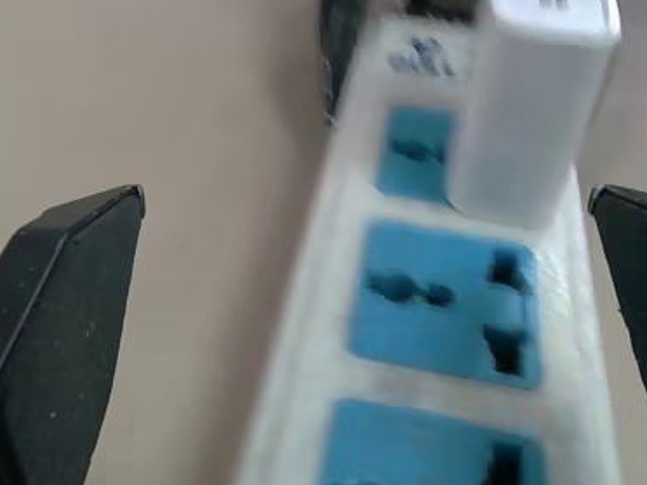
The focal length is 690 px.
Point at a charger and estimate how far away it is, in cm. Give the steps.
Position in the image: (536, 87)
Edges: (473, 71), (598, 93)
Size in the image = √((598 − 473)² + (93 − 71)²) = 127 px
Real size ≈ 2.1 cm
Depth = focal length × real size / size in the image = 690 × 2.1 / 127 = 11.4 cm
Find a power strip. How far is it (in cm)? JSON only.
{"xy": [440, 437], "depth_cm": 10.5}
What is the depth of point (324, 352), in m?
0.12
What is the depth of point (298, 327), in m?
0.12
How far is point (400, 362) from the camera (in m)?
0.11
